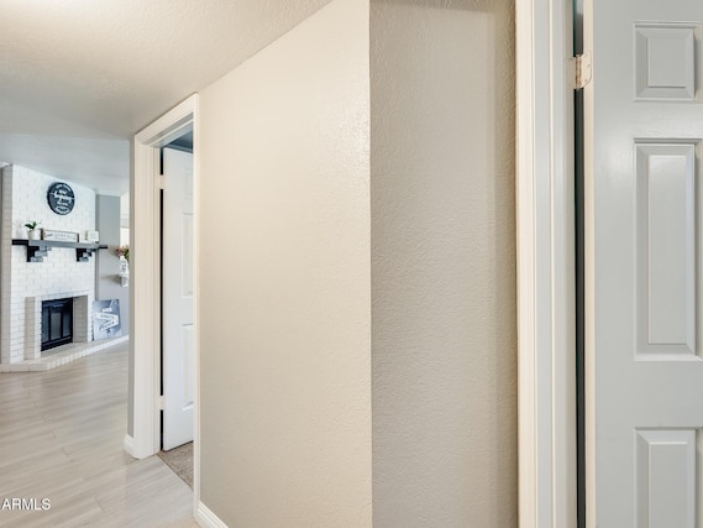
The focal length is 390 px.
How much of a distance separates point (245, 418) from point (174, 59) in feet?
5.18

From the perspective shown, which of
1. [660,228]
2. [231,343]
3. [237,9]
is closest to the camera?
[660,228]

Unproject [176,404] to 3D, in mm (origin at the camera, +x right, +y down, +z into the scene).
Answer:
(-1241, 997, 2788)

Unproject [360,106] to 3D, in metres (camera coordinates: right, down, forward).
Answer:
(0.03, -0.46, 1.14)

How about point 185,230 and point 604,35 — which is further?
point 185,230

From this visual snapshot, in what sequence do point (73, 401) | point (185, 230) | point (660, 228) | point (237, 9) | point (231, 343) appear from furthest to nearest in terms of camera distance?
point (73, 401)
point (185, 230)
point (231, 343)
point (237, 9)
point (660, 228)

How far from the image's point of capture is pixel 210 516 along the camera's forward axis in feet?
6.19

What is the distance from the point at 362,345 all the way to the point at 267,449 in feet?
2.43

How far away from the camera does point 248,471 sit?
1639 mm

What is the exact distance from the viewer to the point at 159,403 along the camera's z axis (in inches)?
107

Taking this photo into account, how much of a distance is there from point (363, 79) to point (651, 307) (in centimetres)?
98

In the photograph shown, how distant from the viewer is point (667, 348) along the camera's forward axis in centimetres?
97

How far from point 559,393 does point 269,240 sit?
110 centimetres

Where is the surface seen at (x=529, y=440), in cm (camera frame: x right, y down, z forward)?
(48, 48, 104)

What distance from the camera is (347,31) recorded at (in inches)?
47.0

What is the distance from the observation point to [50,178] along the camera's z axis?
17.6 ft

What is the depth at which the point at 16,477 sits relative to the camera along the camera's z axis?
2.41 m

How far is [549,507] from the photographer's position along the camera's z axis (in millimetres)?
1023

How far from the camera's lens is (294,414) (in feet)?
4.62

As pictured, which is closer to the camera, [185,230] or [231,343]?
[231,343]

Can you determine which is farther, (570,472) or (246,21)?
(246,21)

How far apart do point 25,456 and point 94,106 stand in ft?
7.71

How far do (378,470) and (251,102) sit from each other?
147 centimetres
